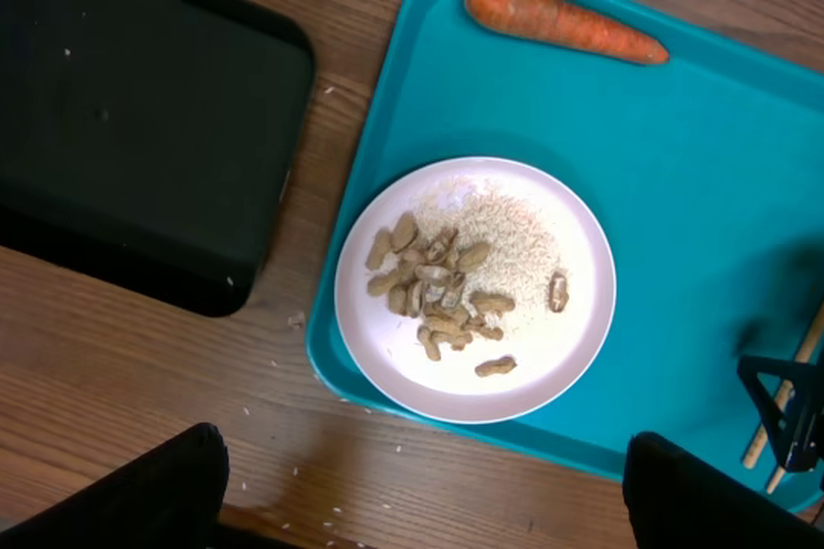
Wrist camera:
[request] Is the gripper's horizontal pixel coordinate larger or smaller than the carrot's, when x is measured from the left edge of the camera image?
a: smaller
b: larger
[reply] a
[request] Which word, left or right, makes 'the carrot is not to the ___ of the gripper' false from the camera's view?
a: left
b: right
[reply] b
